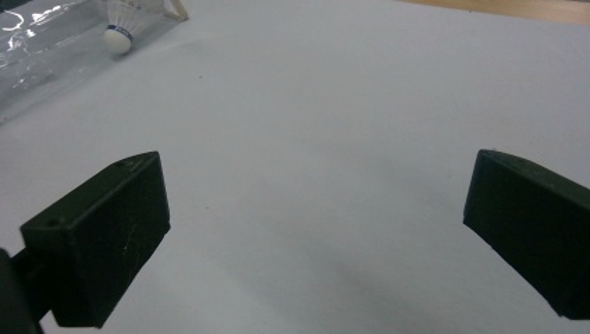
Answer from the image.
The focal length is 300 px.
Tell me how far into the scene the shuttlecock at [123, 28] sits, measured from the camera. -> approx. 12.4 inches
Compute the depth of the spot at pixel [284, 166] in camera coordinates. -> approx. 7.9 inches
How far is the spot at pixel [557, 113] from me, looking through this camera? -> approx. 7.9 inches
